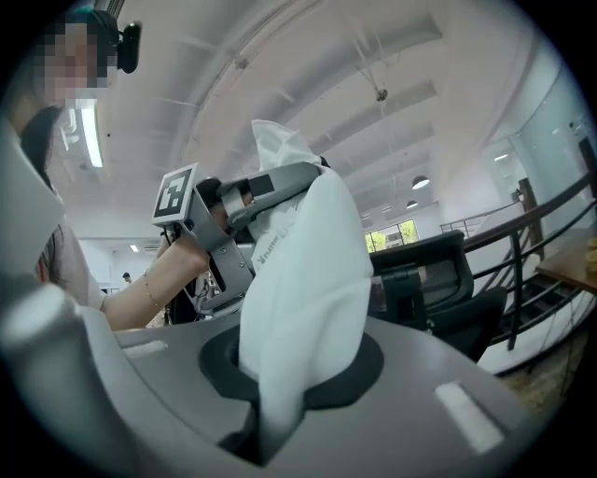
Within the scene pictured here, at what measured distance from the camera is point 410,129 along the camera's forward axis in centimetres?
248.9

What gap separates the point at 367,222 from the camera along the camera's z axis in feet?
22.980

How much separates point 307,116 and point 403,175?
13.585ft

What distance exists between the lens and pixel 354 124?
8.639 feet

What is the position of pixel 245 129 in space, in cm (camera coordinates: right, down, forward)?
(-98.1, -203.0, 222.1)

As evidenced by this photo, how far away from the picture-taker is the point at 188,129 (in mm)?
1622

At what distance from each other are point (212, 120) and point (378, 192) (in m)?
6.037

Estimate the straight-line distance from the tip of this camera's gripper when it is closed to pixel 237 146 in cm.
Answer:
335.7

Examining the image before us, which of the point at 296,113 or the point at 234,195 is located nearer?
the point at 234,195

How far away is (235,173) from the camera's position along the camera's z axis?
3.309m

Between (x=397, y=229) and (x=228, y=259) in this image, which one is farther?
(x=397, y=229)

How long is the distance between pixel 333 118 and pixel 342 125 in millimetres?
357

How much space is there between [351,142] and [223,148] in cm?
308.5

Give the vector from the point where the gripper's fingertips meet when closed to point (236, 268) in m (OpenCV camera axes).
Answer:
(-0.060, -0.017, 0.040)

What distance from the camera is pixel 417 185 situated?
2.974 meters

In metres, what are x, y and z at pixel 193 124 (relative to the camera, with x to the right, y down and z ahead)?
(-1.659, -1.778, 1.586)

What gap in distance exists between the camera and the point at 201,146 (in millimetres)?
2129

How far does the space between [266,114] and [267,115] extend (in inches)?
1.12

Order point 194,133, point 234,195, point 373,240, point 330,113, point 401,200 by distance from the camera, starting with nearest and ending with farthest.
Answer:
1. point 234,195
2. point 194,133
3. point 330,113
4. point 401,200
5. point 373,240

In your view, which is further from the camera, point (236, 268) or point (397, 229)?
point (397, 229)

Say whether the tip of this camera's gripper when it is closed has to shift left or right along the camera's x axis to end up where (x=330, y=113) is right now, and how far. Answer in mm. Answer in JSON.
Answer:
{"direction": "right", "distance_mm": 689}

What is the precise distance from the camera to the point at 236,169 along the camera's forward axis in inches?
126.11

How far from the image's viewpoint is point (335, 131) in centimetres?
284.0

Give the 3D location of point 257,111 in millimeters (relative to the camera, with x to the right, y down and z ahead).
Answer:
(-686, -2167, 1936)

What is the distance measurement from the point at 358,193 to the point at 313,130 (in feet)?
11.658

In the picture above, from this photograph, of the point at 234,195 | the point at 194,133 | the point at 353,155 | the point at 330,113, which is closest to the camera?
the point at 234,195
